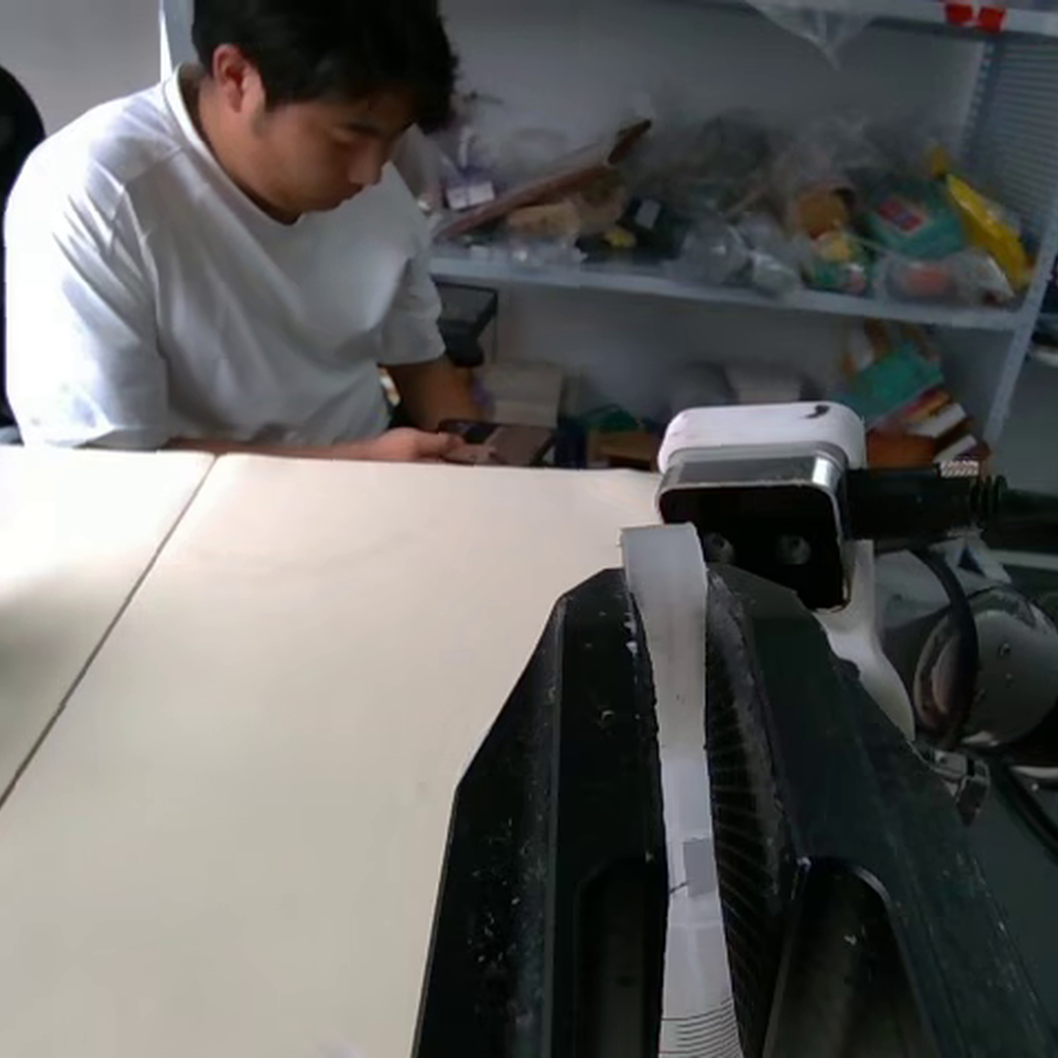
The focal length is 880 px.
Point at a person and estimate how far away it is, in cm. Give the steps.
Pixel: (225, 267)
Edge pixels: (5, 231), (426, 231)
Apparent size = 426 − 5 = 421 px
Real size ≈ 42.1 cm
Depth = focal length × real size / apparent size = 880 × 42.1 / 421 = 88.0 cm
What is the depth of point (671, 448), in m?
0.21
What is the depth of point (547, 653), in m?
0.08
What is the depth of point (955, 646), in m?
0.28
